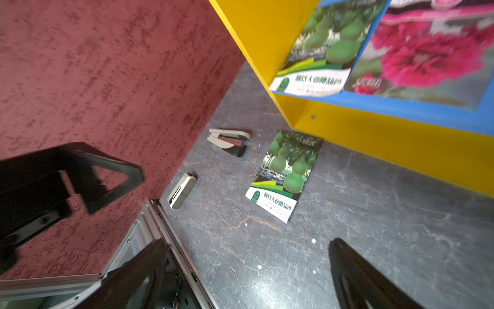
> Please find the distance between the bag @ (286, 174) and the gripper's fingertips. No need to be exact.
approx. 30 cm
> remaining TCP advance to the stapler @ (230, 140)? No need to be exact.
approx. 38 cm
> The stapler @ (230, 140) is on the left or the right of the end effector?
left
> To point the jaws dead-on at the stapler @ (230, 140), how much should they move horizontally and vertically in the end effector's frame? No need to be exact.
left 4 cm and down 10 cm
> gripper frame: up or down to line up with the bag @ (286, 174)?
down
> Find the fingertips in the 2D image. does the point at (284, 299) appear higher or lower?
lower
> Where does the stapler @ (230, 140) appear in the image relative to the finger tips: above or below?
above
